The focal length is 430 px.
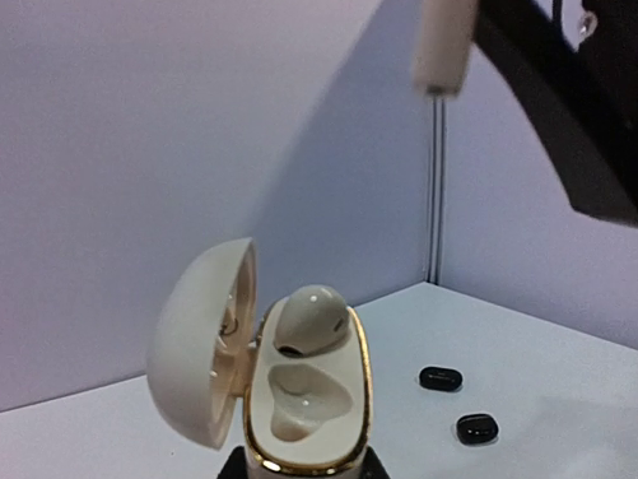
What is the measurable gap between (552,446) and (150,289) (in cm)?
62.2

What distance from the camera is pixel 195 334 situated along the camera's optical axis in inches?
2.68

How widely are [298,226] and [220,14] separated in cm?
40.1

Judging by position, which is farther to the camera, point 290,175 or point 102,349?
point 290,175

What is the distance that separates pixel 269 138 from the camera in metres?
0.729

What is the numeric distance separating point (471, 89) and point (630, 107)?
0.977m

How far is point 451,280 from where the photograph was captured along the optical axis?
1.081 m

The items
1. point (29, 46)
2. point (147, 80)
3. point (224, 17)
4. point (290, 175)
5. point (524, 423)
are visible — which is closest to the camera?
point (29, 46)

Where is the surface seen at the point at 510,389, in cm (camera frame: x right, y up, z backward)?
(30.0, -23.2, -60.7)

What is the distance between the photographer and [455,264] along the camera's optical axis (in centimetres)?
106.5

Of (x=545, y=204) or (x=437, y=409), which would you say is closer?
(x=437, y=409)

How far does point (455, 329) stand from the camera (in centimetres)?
81.9

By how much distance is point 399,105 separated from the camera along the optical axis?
3.044 feet

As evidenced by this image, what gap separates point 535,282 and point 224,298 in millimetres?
962

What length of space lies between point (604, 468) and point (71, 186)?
794 millimetres

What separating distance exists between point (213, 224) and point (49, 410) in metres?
0.397

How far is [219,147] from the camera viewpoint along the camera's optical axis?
0.670 meters

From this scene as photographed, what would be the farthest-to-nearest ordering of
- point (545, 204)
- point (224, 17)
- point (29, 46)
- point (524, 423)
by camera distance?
point (545, 204)
point (224, 17)
point (524, 423)
point (29, 46)

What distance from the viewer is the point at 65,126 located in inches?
20.01

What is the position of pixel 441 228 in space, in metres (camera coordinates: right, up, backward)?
(0.313, 0.028, -1.082)

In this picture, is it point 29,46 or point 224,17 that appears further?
point 224,17

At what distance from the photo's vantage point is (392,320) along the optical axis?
0.863 metres

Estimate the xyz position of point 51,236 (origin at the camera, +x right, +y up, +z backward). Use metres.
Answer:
(-0.370, 0.005, -0.523)
